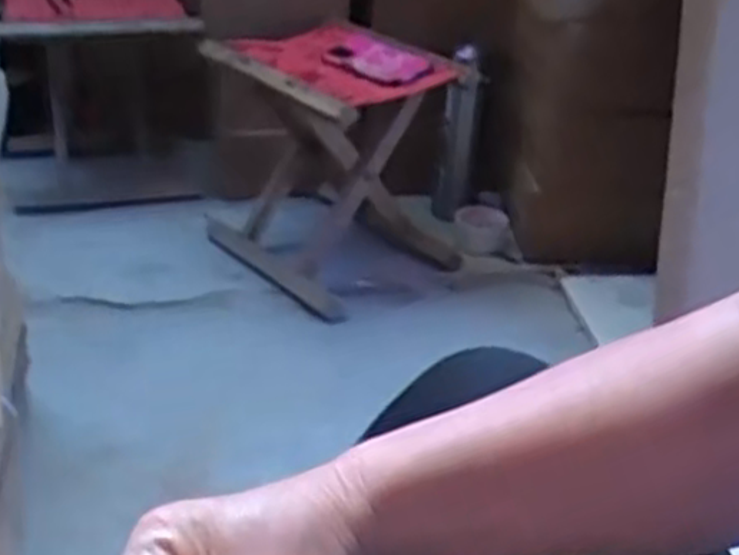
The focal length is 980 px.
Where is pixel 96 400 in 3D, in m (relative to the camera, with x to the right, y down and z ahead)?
(-0.342, 0.155, 1.219)

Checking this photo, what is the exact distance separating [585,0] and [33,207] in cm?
100.4

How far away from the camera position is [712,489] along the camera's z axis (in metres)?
0.399

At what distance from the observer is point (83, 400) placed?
4.002 feet

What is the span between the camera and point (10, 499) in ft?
3.192

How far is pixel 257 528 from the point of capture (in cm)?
36.8

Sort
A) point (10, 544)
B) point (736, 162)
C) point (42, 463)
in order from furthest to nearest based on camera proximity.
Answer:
point (736, 162) > point (42, 463) > point (10, 544)

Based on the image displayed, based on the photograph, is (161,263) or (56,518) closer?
(56,518)

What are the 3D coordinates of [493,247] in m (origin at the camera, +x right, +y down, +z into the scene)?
(0.201, -0.049, 1.598)

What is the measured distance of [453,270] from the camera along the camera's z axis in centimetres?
155.8

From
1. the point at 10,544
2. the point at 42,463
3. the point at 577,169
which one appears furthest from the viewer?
the point at 577,169

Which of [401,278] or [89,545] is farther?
[401,278]

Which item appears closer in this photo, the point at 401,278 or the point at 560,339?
the point at 560,339

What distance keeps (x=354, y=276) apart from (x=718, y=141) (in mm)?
567

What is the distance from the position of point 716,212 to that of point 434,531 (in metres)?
1.063

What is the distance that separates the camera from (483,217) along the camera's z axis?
1.616 metres

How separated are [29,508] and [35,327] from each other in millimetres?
430

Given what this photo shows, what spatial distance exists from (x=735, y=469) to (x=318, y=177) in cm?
131.7

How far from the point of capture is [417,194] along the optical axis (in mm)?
1715

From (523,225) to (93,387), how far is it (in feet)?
2.322

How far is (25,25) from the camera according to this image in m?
1.719

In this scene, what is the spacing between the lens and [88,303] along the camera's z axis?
57.54 inches

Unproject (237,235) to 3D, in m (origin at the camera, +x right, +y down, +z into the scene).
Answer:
(-0.224, -0.070, 1.658)
